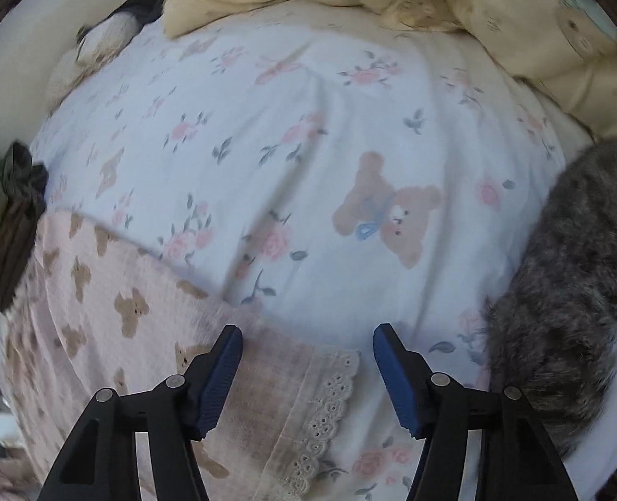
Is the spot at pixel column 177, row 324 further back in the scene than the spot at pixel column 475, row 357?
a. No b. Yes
b
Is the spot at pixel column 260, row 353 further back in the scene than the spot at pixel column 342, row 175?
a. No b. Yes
a
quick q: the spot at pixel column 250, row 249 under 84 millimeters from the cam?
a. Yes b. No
b
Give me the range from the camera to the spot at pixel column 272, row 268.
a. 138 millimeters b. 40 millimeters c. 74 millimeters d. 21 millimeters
a
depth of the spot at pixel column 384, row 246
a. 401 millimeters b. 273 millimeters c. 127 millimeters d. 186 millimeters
c
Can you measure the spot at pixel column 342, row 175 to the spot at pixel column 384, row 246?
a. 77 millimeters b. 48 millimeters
b
